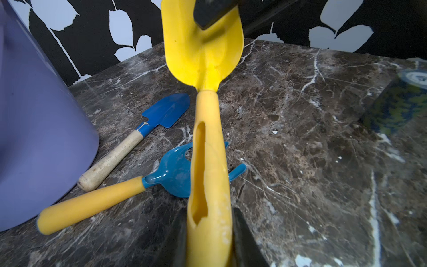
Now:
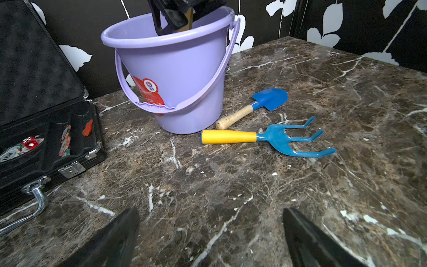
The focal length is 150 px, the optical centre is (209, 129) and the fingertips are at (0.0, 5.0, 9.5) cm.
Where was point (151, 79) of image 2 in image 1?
out of view
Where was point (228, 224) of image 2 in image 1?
out of view
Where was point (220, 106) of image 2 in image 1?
[85, 149]
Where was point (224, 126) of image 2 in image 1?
[92, 182]
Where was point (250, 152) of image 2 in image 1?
[139, 211]
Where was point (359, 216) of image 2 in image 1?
[291, 263]
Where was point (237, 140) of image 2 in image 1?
[112, 202]
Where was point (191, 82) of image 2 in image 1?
out of view
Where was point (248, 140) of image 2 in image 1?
[132, 193]
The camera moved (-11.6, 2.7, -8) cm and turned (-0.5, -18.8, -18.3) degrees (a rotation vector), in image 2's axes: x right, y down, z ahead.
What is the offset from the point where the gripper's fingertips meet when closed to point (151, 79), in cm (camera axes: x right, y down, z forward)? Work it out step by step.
In image 1: out of view, so can't triangulate
Depth by eye ≈ 21.8 cm
Right of the camera ≈ -8.5 cm
Down from the camera ≈ -6.8 cm
From the fingertips = (right, down, depth) - fingertips = (-8.5, -6.8, 21.8) - (0.0, 5.0, 9.5) = (-8.5, -11.8, 12.3) cm
Would closing now pinch that exact spot? no
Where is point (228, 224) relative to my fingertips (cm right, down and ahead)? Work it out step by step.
In image 1: out of view, so can't triangulate
Depth by eye ≈ 19.4 cm
Right of the camera ≈ 2.4 cm
Down from the camera ≈ 11.5 cm
From the fingertips = (right, down, depth) - fingertips = (2.4, 11.5, 19.4) - (0.0, 5.0, 9.5) = (2.4, 6.5, 9.9) cm
Would closing now pinch that exact spot? no
